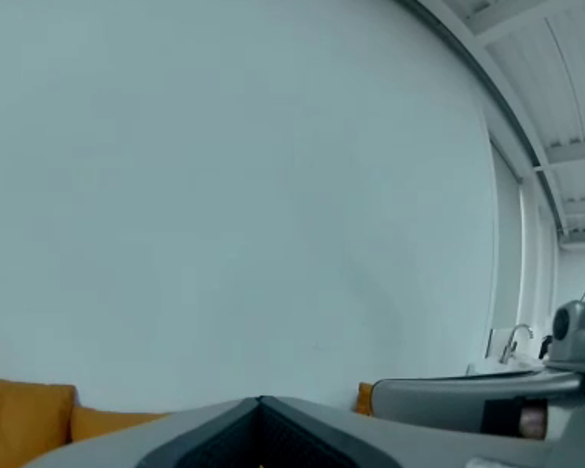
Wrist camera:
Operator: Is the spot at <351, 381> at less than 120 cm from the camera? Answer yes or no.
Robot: yes
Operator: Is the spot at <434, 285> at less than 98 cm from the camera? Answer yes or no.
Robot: yes
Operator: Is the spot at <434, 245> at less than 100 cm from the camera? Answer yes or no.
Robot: yes
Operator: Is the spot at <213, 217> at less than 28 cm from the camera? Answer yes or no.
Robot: no
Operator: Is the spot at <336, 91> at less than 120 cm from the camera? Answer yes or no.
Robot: yes
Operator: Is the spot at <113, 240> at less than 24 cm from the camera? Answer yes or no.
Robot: no
